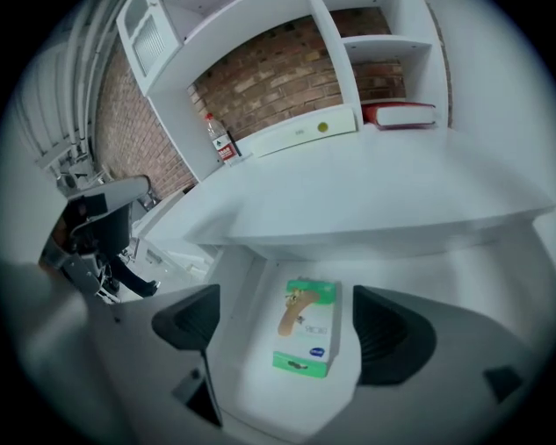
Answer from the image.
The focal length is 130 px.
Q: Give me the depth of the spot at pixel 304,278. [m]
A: 0.207 m
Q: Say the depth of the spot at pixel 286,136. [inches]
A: 13.7 in
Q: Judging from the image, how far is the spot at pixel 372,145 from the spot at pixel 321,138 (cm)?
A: 17.1 cm
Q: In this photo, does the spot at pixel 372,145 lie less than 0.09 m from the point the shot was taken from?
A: no
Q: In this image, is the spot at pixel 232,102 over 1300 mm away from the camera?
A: no
